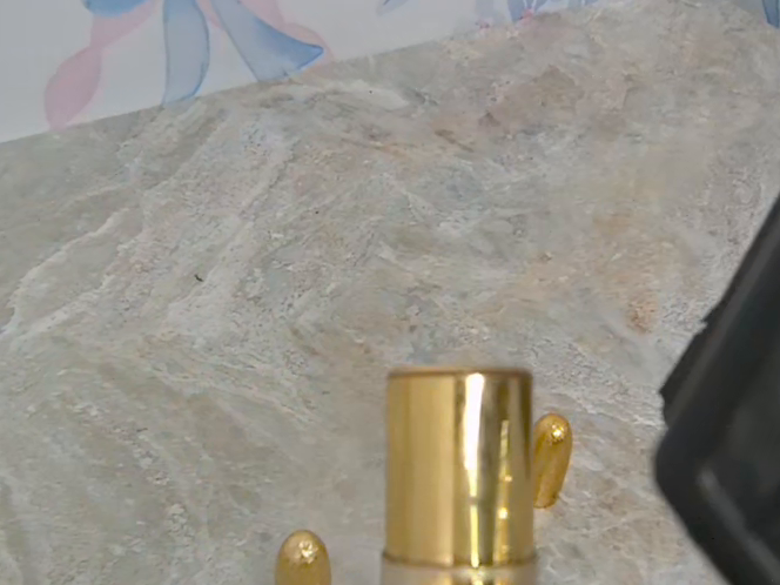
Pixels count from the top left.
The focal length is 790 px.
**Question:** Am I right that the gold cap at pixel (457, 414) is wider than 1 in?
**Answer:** no

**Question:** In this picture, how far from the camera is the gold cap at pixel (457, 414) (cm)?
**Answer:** 8

